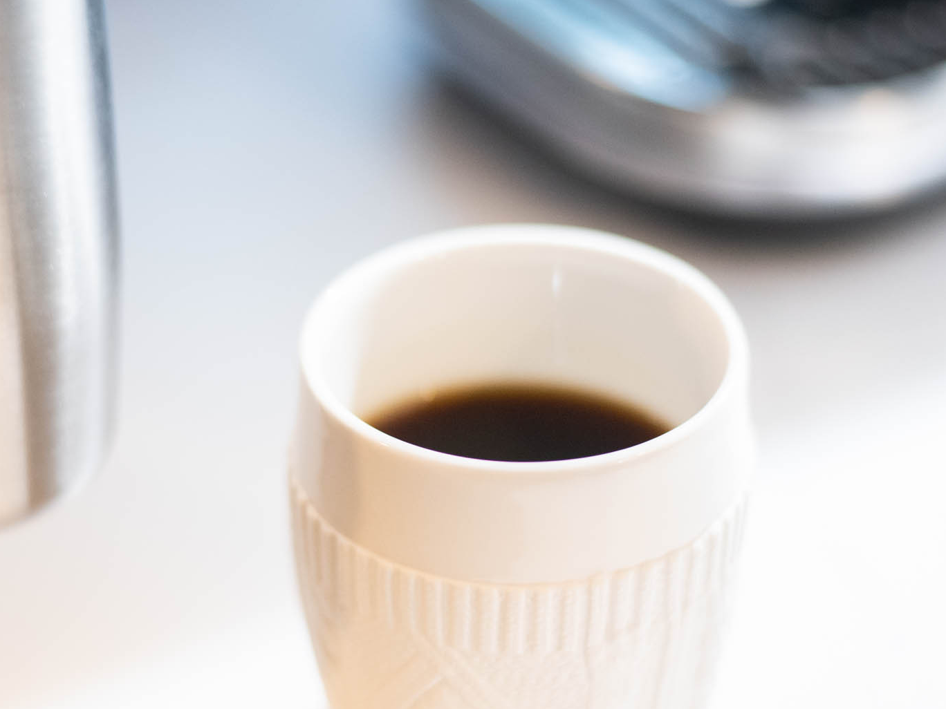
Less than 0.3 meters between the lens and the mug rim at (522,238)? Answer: nope
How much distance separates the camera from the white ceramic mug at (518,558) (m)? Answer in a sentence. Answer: The depth of the white ceramic mug at (518,558) is 0.40 meters.
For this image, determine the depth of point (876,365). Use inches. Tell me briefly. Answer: The depth of point (876,365) is 24 inches.
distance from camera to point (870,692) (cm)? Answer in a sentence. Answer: In this image, the depth of point (870,692) is roughly 49 centimeters.
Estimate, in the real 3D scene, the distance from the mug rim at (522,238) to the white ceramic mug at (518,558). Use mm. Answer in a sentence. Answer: The segment joining the mug rim at (522,238) and the white ceramic mug at (518,558) has a length of 84 millimeters.
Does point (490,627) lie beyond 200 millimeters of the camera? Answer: yep
